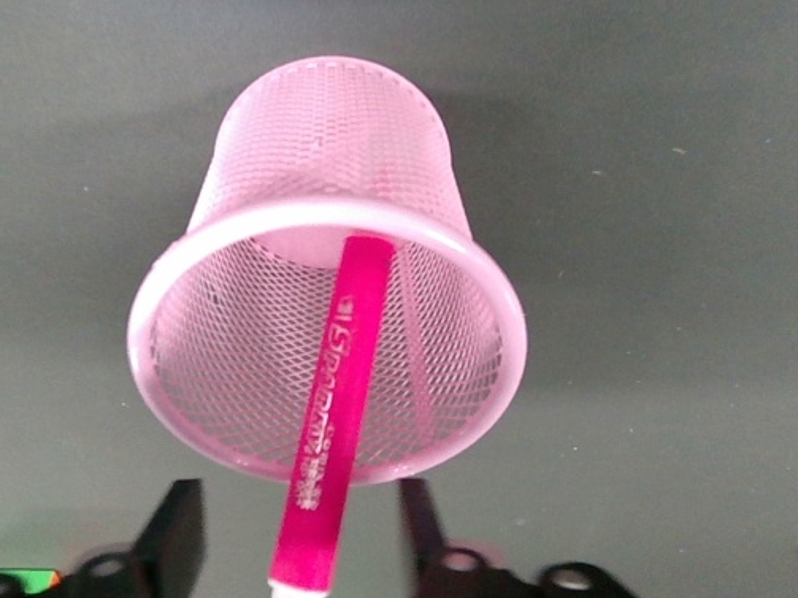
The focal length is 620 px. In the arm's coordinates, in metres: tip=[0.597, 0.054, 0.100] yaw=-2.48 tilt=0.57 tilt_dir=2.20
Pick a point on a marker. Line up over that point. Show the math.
Marker: pixel (338, 395)
Going straight down, the gripper lands at: (317, 294)
Offset right in the image: about 0.011 m
Offset up in the image: about 0.046 m (measured parallel to the ground, though from here the point appears below the landing spot)
Image right, in the arm's axes = (cos(yaw), sin(yaw)) = (cos(-2.48), sin(-2.48)) = (-0.789, -0.614)
Image up, in the arm's axes = (-sin(yaw), cos(yaw)) = (0.614, -0.789)
Move = offset right * image right + offset up * image up = 0.011 * (-0.789, -0.614) + 0.046 * (0.614, -0.789) = (0.020, -0.043) m
Goal = tip + move = (0.597, 0.054) + (0.020, -0.043) = (0.617, 0.011) m
Distance to move = sqrt(0.020^2 + (-0.043)^2) = 0.047 m
Lined up before the move (within 0.02 m)? 0.047 >= 0.02, so no
